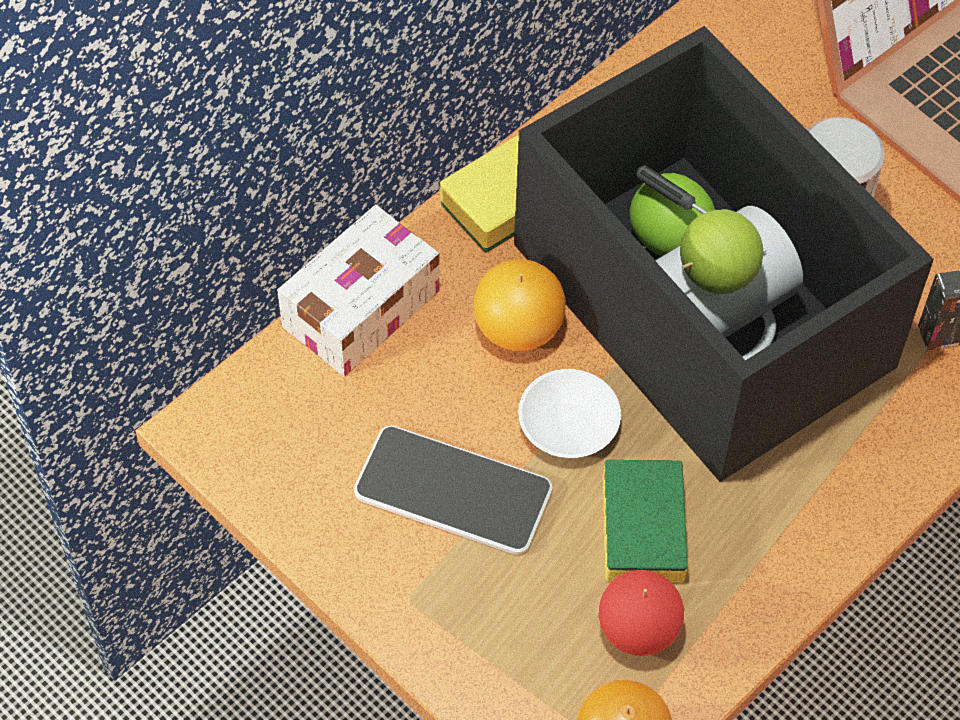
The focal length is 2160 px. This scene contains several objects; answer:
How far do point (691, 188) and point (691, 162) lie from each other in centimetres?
10.8

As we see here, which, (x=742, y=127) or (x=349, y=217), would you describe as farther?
(x=349, y=217)

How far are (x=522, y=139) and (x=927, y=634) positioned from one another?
115.3cm

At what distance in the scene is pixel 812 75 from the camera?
207.1cm

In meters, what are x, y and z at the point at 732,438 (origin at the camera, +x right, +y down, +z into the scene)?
(0.208, 0.065, 1.776)

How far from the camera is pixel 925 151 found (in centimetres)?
201.0

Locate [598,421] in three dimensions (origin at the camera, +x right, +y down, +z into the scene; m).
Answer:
(0.102, 0.053, 1.862)

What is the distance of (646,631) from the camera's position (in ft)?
5.597

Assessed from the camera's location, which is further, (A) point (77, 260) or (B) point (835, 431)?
(A) point (77, 260)

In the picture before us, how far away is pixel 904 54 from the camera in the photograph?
2070 mm

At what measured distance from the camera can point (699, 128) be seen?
1957 millimetres

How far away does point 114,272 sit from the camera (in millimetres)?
2051

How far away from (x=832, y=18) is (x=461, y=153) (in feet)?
1.853

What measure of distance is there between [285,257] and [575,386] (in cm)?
51.8

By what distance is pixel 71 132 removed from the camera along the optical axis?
6.088ft

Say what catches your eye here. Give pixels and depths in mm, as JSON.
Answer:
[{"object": "screwdriver", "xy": [668, 189], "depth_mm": 1869}, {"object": "box", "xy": [359, 290], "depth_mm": 1862}]

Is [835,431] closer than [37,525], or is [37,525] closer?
[835,431]

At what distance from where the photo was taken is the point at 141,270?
6.841 feet
